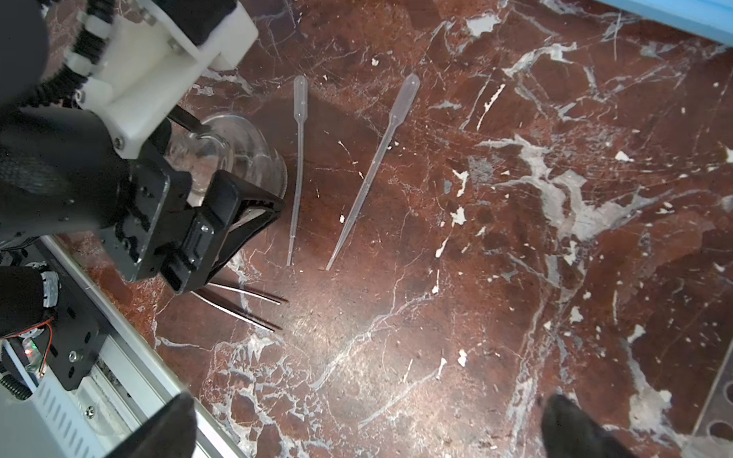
is the spot at pixel (328, 297) closer than 8 in to the camera Answer: no
is the spot at pixel (424, 344) closer than 5 in to the camera Answer: no
is the spot at pixel (300, 288) closer than 30 in to the camera Answer: yes
is the spot at pixel (606, 58) closer than 3 in to the camera Answer: no
is the spot at pixel (309, 264) closer than 20 in to the camera Answer: yes
is the spot at pixel (497, 348) closer than 4 in to the camera Answer: no
